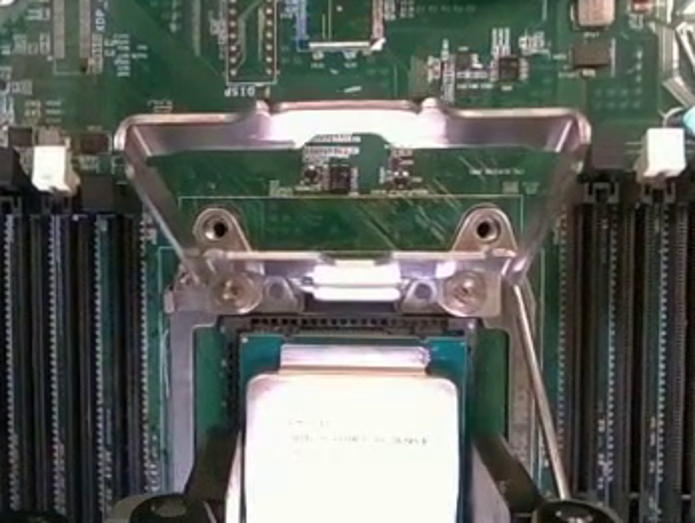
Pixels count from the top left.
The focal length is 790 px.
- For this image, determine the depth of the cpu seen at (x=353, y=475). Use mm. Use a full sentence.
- The cpu seen at (x=353, y=475) is at a depth of 153 mm.
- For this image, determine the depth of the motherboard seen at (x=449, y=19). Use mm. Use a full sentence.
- The motherboard seen at (x=449, y=19) is at a depth of 165 mm.
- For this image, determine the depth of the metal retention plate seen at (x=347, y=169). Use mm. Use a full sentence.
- The metal retention plate seen at (x=347, y=169) is at a depth of 167 mm.
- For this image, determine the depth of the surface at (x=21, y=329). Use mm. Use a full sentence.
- The surface at (x=21, y=329) is at a depth of 167 mm.
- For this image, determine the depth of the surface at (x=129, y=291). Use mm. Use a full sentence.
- The surface at (x=129, y=291) is at a depth of 167 mm.
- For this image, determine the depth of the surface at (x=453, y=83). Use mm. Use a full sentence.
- The surface at (x=453, y=83) is at a depth of 166 mm.
